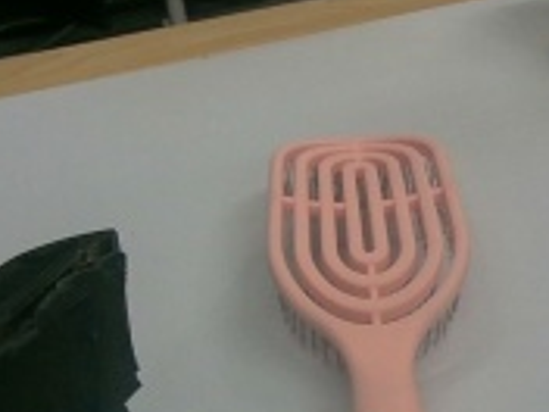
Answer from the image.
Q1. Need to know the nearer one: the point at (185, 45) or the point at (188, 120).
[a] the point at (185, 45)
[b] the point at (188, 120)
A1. b

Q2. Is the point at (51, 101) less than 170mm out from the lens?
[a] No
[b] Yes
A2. a

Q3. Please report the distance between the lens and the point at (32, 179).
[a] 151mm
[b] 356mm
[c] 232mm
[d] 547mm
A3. b

